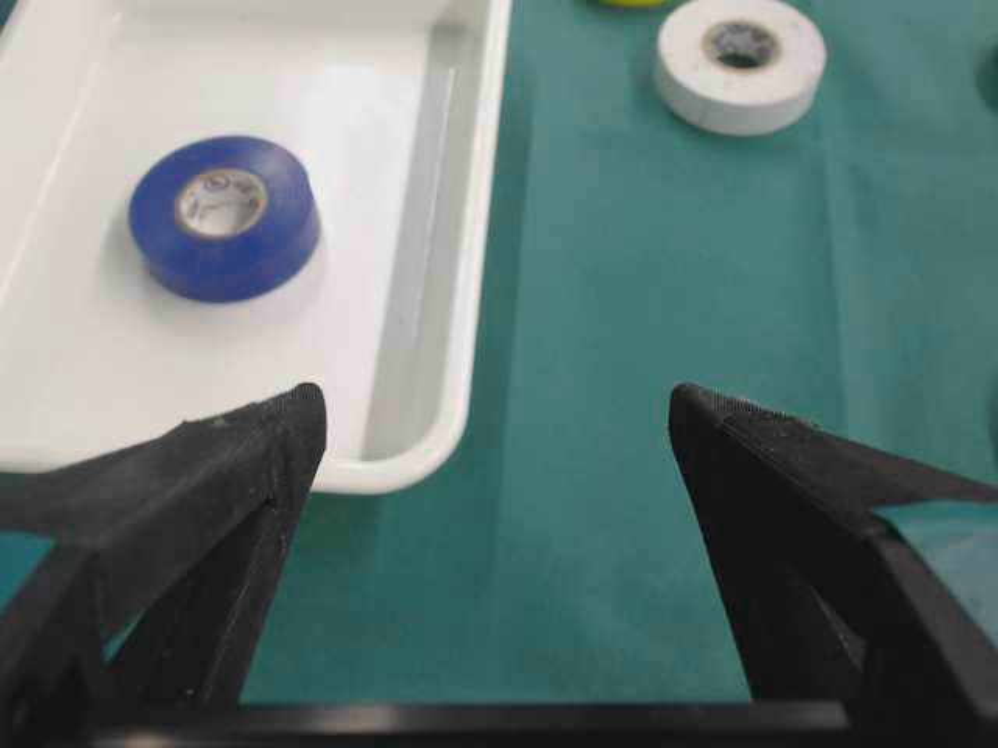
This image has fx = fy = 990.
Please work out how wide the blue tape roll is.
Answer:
about 0.07 meters
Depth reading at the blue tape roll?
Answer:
about 0.42 meters
